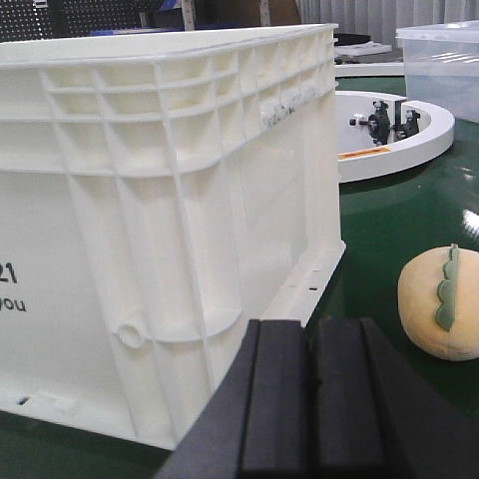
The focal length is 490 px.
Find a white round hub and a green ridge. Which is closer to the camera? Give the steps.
White round hub: at (393, 129), depth ≈ 111.0 cm
Green ridge: at (447, 290), depth ≈ 33.3 cm
Depths: 33.3 < 111.0
Closer: green ridge
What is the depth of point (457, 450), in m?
0.069
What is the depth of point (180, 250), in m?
0.244
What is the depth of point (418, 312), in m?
0.344
